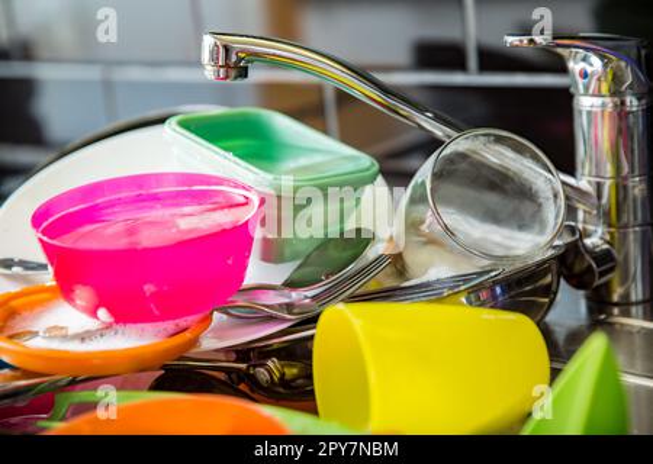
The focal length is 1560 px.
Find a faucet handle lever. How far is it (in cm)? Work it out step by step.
Location: (595, 61)
Opposite edges: (504, 36), (647, 77)
Size in pixels = sqrt((647 - 504)**2 + (77 - 36)**2) = 149 px
Actual size ~ 8.3 cm
Depth = focal length * actual size / size in pixels = 1560 * 8.3 / 149 = 86.9 cm
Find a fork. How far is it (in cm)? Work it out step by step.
Location: (302, 296)
Opposite edges: (216, 311), (389, 263)
Size in pixels = sqrt((389 - 216)**2 + (311 - 263)**2) = 180 px
Actual size ~ 9.5 cm
Depth = focal length * actual size / size in pixels = 1560 * 9.5 / 180 = 82.3 cm
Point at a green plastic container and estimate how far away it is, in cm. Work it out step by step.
Location: (273, 168)
Opposite edges: (180, 115), (348, 216)
Size in pixels = sqrt((348 - 180)**2 + (216 - 115)**2) = 196 px
Actual size ~ 12.0 cm
Depth = focal length * actual size / size in pixels = 1560 * 12.0 / 196 = 95.5 cm
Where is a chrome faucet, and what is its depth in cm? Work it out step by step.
Location: (393, 105)
Opposite edges: (211, 32), (611, 250)
Size in pixels = sqrt((611 - 211)**2 + (250 - 32)**2) = 456 px
Actual size ~ 24.9 cm
Depth = focal length * actual size / size in pixels = 1560 * 24.9 / 456 = 85.2 cm
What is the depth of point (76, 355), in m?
0.762
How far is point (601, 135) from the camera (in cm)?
88.8
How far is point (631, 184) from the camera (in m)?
0.894
